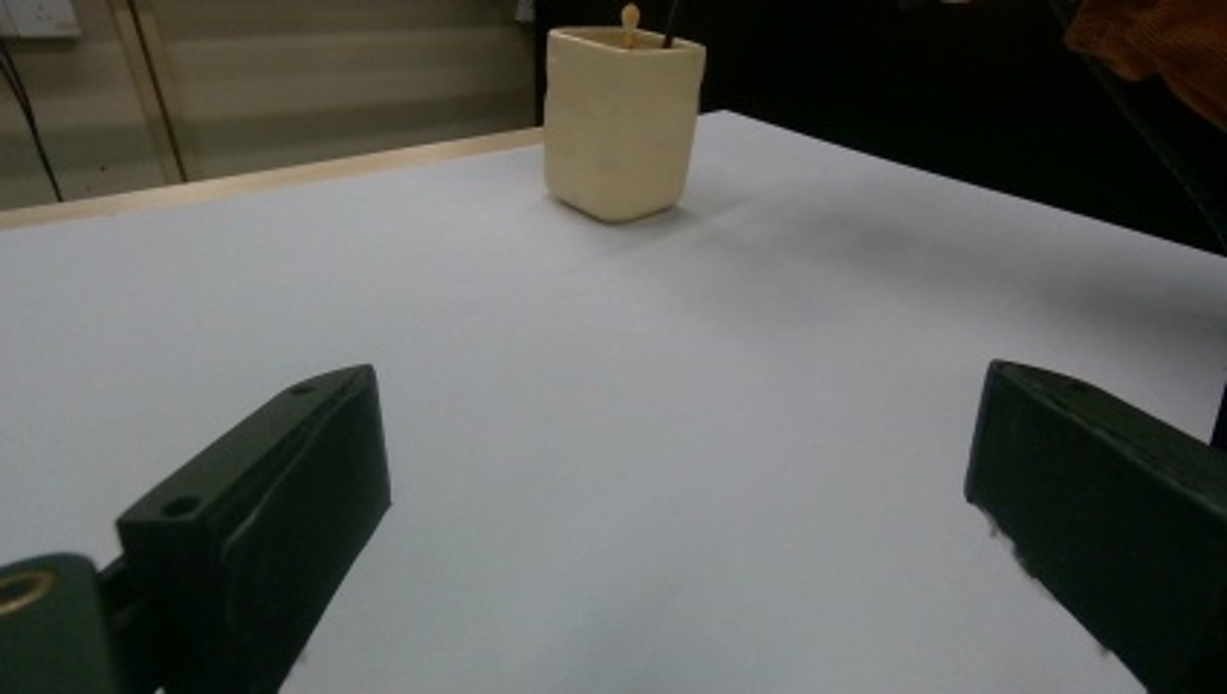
* **width across the cream square-sided ceramic cup:** 97 millimeters
* **the cream square-sided ceramic cup depth estimate:** 371 millimeters
